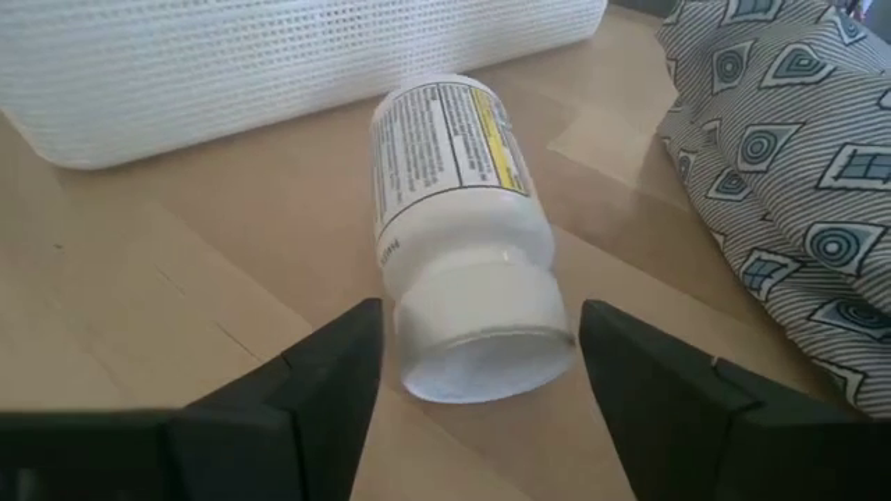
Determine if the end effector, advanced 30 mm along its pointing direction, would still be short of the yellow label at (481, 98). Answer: yep
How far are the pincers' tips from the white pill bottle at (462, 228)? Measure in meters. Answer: 0.025
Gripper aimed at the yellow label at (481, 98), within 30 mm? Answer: nope
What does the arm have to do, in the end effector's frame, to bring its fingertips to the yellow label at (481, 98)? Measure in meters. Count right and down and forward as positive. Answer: [0.001, -0.051, 0.052]
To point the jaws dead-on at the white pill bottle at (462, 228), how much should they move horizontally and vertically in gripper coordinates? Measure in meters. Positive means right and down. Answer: [-0.006, -0.024]
